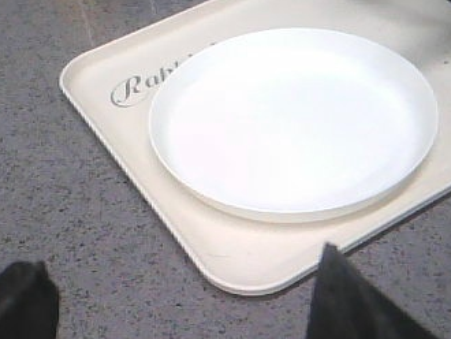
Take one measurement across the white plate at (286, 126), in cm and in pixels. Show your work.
Actual span ≈ 18.1 cm
Opposite edges: (149, 125), (436, 125)
Span in the image = 436 - 149 = 287 px
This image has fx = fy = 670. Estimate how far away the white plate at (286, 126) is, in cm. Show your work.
Depth = focal length · actual span / span in the image = 670 · 18.1 / 287 = 42.3 cm
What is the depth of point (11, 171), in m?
0.45
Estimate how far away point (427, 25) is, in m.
0.51
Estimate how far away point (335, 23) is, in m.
0.53
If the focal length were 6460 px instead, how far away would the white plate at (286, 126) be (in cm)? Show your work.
Depth = focal length · actual span / span in the image = 6460 · 18.1 / 287 = 407.4 cm
